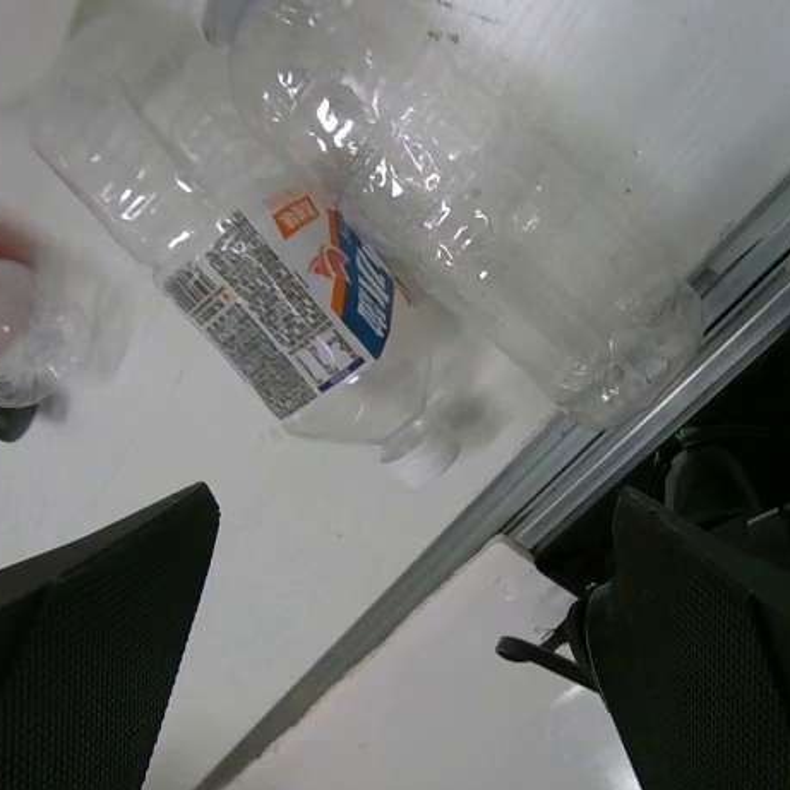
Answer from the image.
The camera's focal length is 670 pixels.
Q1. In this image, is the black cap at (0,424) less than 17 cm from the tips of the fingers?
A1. Nope.

